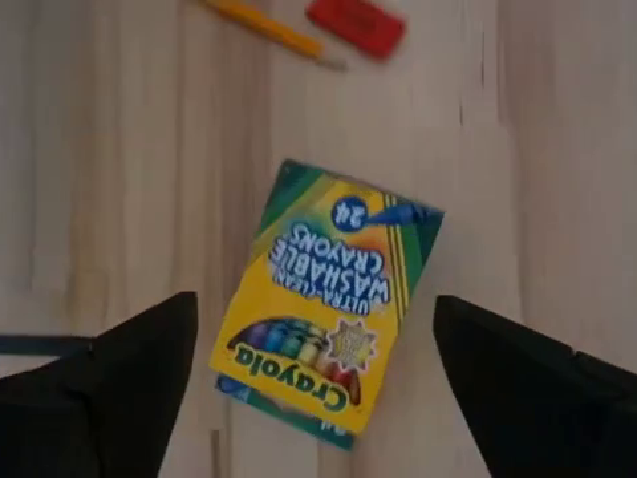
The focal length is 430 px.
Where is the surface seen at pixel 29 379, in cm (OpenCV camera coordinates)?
(-4.3, 2.1, 6.0)

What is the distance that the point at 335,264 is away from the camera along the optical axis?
17.7cm

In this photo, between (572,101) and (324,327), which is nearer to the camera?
(324,327)

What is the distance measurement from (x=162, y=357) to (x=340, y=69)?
181 millimetres

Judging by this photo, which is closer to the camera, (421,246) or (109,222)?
(421,246)

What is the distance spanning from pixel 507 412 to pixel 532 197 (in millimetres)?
146

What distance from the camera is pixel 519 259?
202 mm

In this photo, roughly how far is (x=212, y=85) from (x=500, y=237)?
16.4 cm

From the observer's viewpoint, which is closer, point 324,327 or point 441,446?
point 324,327

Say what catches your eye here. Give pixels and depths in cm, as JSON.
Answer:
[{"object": "yellow-green crayon box", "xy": [329, 299], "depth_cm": 17.6}]

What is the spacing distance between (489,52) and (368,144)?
70 millimetres

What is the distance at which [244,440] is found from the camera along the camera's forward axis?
211mm

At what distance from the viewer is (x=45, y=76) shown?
0.241 m

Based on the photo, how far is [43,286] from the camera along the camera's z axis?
0.231 metres

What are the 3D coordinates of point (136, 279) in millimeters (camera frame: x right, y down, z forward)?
(-99, 22, 225)

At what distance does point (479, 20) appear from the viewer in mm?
211

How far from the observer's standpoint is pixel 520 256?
202 millimetres

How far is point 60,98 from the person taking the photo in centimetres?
23.9
